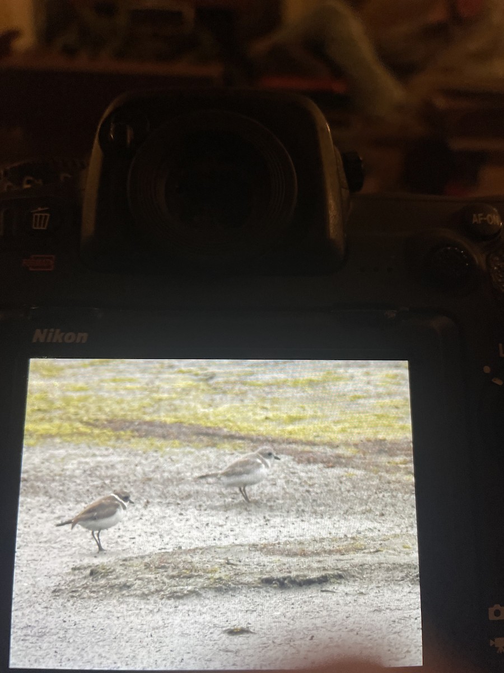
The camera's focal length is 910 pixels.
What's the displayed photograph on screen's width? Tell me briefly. It measures about 6.6 centimeters.
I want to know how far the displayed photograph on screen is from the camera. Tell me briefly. About 15.2 centimeters.
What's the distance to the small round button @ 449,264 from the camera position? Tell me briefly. It's 16.2 centimeters away.
